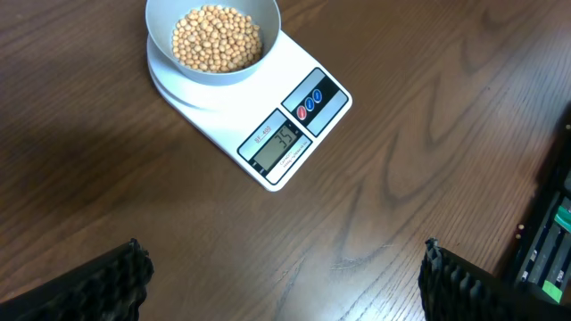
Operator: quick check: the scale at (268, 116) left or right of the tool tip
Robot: left
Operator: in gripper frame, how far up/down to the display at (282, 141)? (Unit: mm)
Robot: 47 mm down
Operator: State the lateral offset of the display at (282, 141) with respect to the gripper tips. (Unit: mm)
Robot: 5 mm to the left
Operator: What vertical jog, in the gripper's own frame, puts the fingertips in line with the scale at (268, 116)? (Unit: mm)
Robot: 23 mm down
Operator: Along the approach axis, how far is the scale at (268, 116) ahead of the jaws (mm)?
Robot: 233 mm
